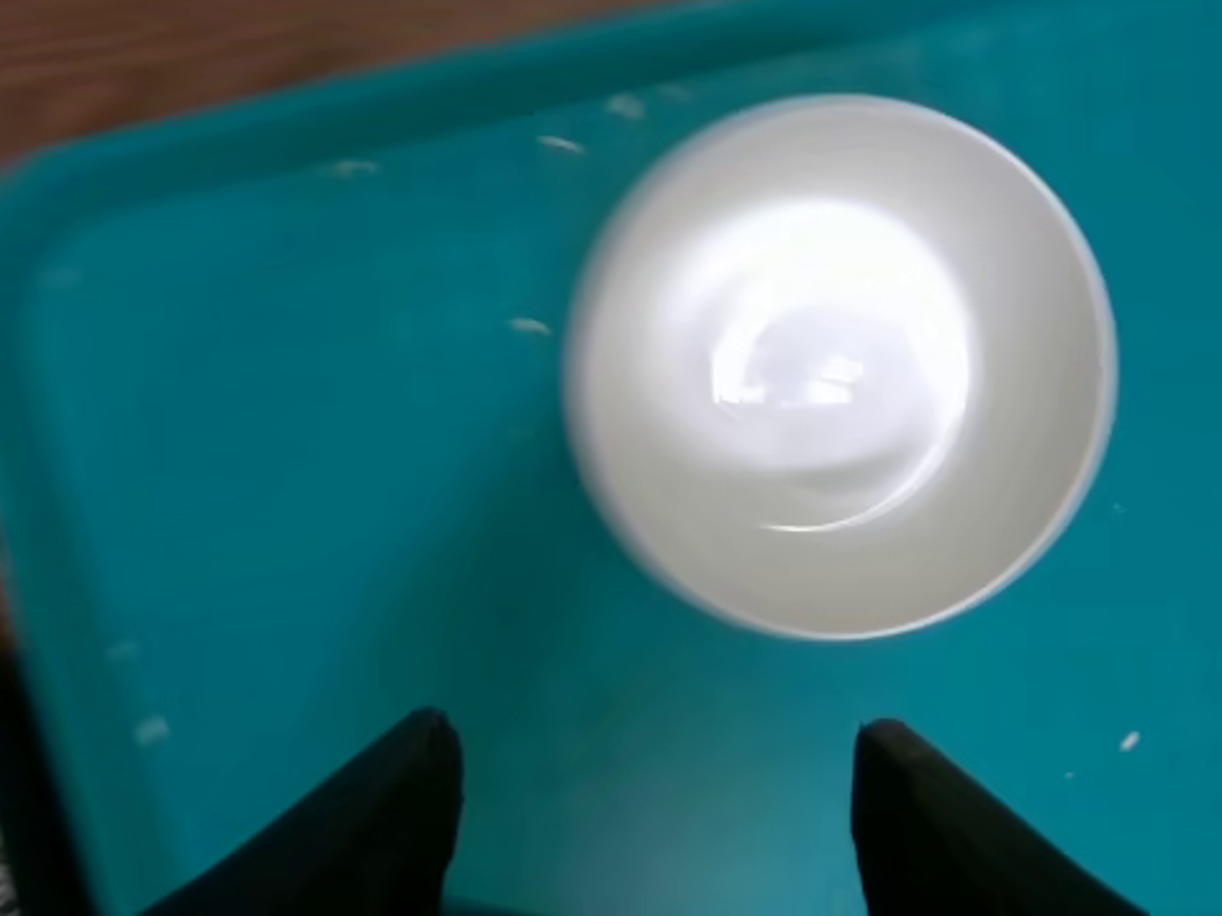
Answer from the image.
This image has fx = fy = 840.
> Is the bowl at (843, 368) less than 300 mm wide from edge to edge? Return JSON.
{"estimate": true}
> Would moving the bowl at (843, 368) left or right bring it to the horizontal centre of the image? Return JSON.
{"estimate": "left"}
> Someone wants to drag the bowl at (843, 368) to the teal tray at (260, 278). Do they drag it right or left in the picture? Return JSON.
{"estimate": "left"}
